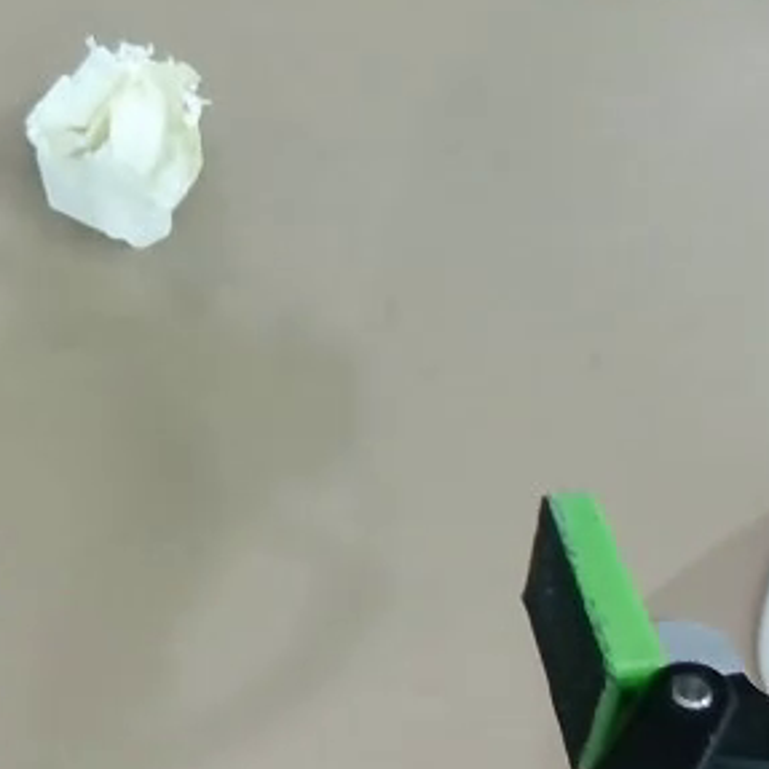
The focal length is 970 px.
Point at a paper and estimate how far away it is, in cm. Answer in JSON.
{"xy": [116, 129], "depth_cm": 29.3}
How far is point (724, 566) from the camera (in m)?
0.38
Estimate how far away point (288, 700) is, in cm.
34.3
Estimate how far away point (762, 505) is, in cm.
38.8
